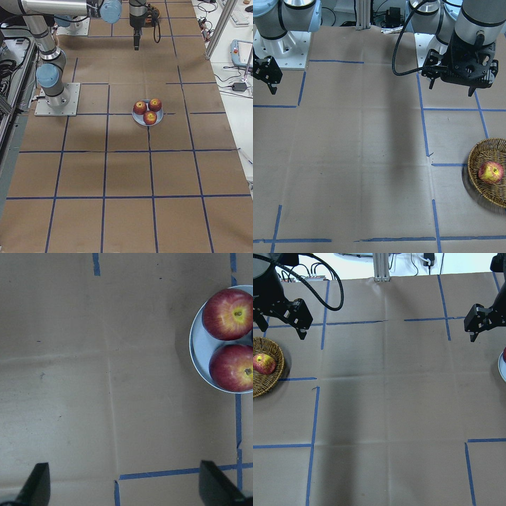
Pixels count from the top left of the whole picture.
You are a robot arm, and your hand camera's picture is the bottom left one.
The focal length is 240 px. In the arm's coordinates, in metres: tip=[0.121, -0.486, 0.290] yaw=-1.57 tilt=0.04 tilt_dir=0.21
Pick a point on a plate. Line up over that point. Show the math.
Plate: pixel (199, 353)
Spot straight below the gripper: (113, 401)
Error right in the image ≈ 0.154 m
Error up in the image ≈ 0.086 m
Image right, in the arm's axes = (cos(yaw), sin(yaw)) = (cos(-1.57), sin(-1.57)) = (0.001, -1.000)
Image up, in the arm's axes = (-sin(yaw), cos(yaw)) = (1.000, 0.001)
Move = error right * image right + error up * image up = 0.154 * (0.001, -1.000) + 0.086 * (1.000, 0.001) = (0.086, -0.154) m
Goal = tip + move = (0.121, -0.486) + (0.086, -0.154) = (0.207, -0.640) m
Length of the move = sqrt(0.086^2 + (-0.154)^2) = 0.176 m
Lined up to begin with (within 0.02 m)? 0.176 >= 0.02, so no
